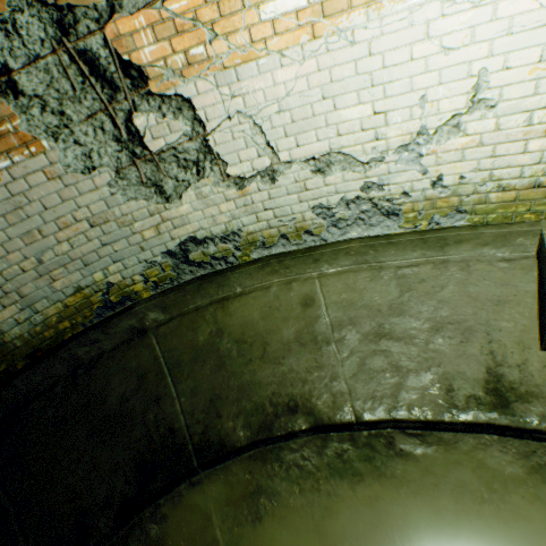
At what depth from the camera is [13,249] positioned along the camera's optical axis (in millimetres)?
2787

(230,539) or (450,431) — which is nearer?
(230,539)

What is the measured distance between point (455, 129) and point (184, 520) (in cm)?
337

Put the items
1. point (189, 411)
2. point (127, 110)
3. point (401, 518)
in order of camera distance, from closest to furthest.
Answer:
point (401, 518)
point (127, 110)
point (189, 411)

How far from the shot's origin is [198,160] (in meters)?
2.98

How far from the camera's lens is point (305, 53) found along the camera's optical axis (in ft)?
8.53

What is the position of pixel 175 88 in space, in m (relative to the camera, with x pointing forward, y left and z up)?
(2.68, 0.71, 1.31)

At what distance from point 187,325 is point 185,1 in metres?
2.46

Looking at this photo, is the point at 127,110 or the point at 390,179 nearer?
the point at 127,110

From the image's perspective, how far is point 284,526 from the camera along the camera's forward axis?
222 cm

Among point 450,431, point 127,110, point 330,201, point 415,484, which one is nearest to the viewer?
point 415,484

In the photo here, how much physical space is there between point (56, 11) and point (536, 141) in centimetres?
322

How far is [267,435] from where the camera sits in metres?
2.64

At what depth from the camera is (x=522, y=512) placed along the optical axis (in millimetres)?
2034

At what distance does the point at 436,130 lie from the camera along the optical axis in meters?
2.78

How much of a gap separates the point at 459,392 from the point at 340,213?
1698 millimetres

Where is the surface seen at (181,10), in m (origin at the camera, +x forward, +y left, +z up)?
(2.44, 0.59, 1.66)

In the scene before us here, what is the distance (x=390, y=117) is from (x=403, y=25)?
1.74 ft

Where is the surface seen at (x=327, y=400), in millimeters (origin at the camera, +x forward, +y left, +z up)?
(2756, -420, -992)

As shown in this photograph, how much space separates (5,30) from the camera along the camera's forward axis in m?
2.26

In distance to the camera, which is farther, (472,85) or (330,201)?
(330,201)

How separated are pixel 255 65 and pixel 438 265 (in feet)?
7.01

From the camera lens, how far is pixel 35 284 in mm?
2967
